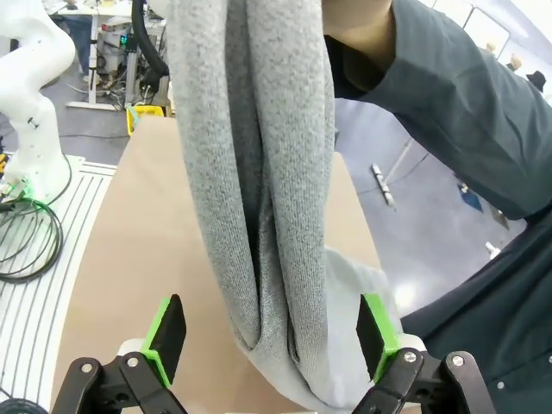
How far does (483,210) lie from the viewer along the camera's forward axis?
9.229 ft

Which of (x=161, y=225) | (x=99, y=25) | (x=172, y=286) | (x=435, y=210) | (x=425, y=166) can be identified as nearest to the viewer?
(x=172, y=286)

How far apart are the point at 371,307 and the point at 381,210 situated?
2.233 meters

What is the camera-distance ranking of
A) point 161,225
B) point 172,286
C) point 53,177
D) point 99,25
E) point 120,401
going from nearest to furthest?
point 120,401, point 172,286, point 161,225, point 53,177, point 99,25

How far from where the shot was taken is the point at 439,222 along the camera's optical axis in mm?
2362

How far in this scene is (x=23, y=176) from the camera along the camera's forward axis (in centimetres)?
58.3

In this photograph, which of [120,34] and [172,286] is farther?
[120,34]

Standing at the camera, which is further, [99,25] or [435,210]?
[435,210]

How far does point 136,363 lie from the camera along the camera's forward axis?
0.083 meters

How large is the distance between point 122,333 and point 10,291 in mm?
340

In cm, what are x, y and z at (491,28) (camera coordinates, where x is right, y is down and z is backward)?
(312.6, -271.1, -315.5)

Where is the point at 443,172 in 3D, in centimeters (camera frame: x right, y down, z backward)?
(182.6, -47.6, -304.5)

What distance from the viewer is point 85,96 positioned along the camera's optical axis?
2127 mm

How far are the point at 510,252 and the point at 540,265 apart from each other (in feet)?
0.214

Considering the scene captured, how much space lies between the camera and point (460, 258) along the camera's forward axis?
213.1 centimetres

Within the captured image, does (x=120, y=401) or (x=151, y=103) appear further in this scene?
(x=151, y=103)

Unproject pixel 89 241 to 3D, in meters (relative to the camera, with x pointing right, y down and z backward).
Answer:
(-0.325, 0.044, -0.480)

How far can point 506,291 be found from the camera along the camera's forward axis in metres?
0.385

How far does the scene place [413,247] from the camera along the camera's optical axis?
2046 mm

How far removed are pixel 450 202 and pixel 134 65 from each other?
2.988 m

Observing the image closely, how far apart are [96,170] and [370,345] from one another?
861 mm

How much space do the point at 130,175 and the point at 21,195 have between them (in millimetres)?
315

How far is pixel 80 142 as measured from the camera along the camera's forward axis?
1.759m
